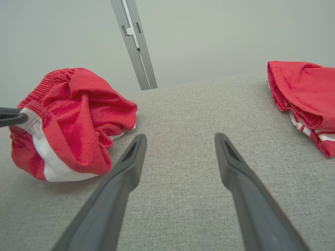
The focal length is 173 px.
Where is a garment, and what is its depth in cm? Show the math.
Position in the image: (73, 122)
Opposite edges: (39, 180), (99, 76)
Apparent size = sqrt((99 - 39)^2 + (180 - 76)^2) = 120 px
Actual size ≈ 15.7 cm
Depth = focal length * actual size / apparent size = 173 * 15.7 / 120 = 22.6 cm
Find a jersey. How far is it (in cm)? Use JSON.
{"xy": [334, 101], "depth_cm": 22.5}
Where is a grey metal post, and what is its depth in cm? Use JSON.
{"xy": [131, 43], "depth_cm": 66.3}
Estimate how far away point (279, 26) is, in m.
0.60
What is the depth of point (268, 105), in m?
0.28
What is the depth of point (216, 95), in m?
0.34
